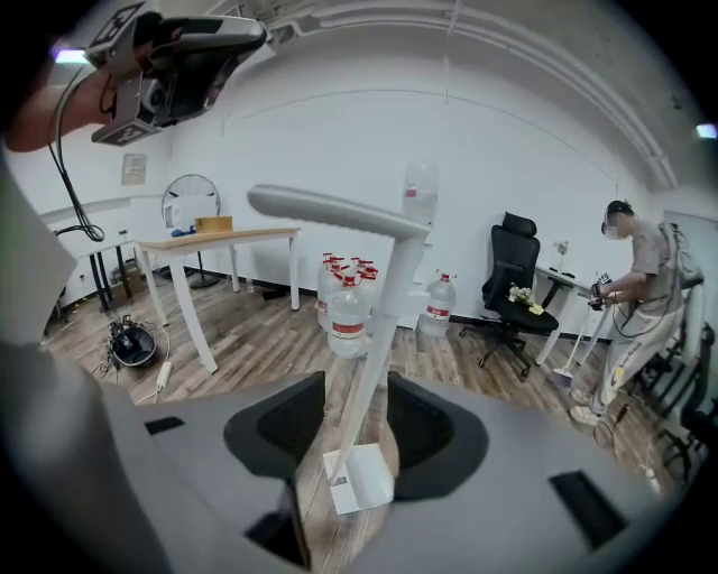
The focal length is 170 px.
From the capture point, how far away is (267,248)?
174.6 centimetres

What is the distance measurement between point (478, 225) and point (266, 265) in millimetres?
2209

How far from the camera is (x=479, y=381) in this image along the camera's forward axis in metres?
0.869

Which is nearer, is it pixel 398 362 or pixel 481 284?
pixel 398 362

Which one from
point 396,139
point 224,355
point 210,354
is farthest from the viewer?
point 396,139

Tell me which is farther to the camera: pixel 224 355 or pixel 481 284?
pixel 481 284

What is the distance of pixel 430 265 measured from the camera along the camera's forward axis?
3.963 ft

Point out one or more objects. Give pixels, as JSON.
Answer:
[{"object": "thin handle", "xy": [385, 324]}, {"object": "pan", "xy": [360, 477]}]

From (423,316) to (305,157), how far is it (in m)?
1.820

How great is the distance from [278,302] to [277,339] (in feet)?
2.043

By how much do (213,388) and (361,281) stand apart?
40.43 inches

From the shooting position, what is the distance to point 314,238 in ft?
5.238

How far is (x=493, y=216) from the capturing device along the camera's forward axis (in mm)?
1176

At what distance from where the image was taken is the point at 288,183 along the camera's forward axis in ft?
4.730

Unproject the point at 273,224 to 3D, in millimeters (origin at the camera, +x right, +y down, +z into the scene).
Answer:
(-917, -709, 1630)

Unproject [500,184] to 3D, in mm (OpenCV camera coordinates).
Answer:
(1222, -920, 1059)

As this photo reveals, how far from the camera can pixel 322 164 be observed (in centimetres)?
132.6

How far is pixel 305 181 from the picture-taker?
140.9 centimetres
